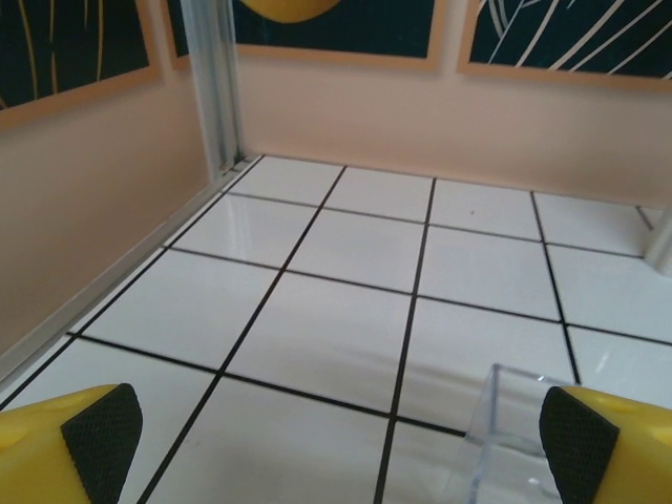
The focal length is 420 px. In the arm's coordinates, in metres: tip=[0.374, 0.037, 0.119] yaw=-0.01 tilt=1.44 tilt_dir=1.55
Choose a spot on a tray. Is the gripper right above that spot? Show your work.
Tray: at (504, 421)
Going straight down, the gripper lands: below the image
Error right in the image ≈ 0.090 m
Error up in the image ≈ 0.071 m
Image right, in the arm's axes = (cos(yaw), sin(yaw)) = (cos(-0.01), sin(-0.01)) = (1.000, -0.010)
Image up, in the arm's axes = (-sin(yaw), cos(yaw)) = (0.010, 1.000)
Move = error right × image right + error up × image up = 0.090 × (1.000, -0.010) + 0.071 × (0.010, 1.000) = (0.091, 0.070) m
New position = tip + move = (0.374, 0.037) + (0.091, 0.070) = (0.465, 0.107) m
Distance to move = √(0.091² + 0.070²) = 0.115 m
Lined up (within 0.02 m)? 0.115 ≥ 0.02, so no
